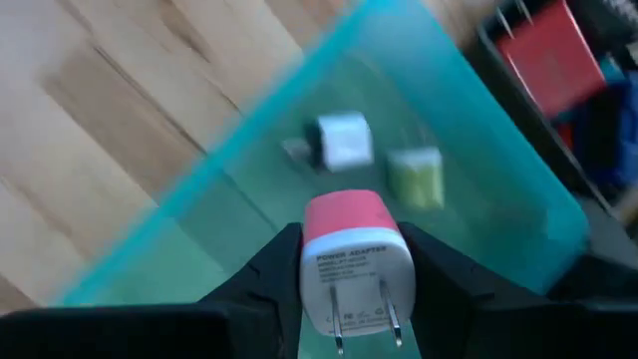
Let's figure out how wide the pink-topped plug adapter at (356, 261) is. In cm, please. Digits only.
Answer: 2.9
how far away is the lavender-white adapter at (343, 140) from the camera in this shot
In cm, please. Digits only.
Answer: 19.0
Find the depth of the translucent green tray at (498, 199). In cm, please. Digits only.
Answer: 24.2
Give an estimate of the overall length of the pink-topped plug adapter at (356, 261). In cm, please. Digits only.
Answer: 4.2
